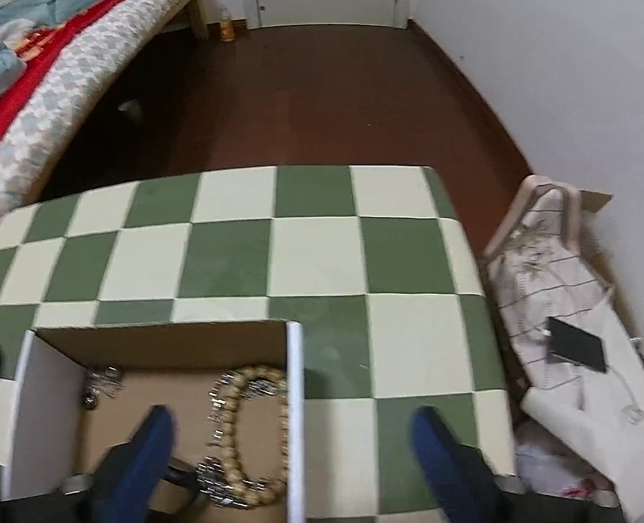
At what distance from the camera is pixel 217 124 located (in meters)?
1.164

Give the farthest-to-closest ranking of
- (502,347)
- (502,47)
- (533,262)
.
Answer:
(502,47)
(502,347)
(533,262)

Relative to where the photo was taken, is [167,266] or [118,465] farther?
[167,266]

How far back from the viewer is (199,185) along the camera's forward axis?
343 mm

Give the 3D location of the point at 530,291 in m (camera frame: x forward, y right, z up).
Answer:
(0.551, 0.366, -0.040)

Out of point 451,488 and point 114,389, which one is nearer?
point 451,488

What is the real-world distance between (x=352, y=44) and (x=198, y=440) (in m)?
1.910

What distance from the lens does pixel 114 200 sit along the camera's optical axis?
1.103ft

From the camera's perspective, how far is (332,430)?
21.5 cm

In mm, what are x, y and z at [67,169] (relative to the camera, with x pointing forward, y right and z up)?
(1063, -924, 386)

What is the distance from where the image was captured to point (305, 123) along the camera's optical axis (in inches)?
45.55

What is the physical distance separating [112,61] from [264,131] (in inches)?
21.61

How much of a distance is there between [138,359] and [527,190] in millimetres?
635

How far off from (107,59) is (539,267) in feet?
3.536

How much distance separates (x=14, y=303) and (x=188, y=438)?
244 millimetres

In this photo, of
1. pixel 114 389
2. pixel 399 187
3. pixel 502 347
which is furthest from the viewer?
pixel 502 347

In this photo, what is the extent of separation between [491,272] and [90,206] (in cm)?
66.1

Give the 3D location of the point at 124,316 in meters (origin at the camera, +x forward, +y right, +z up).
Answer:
(0.258, -0.160, -0.041)

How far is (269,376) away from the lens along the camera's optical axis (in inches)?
8.92

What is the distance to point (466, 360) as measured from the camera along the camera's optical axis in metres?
0.244

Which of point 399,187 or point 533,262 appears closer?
point 399,187

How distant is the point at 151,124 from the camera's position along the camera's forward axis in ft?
3.898

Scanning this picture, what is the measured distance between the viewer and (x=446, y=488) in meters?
0.068
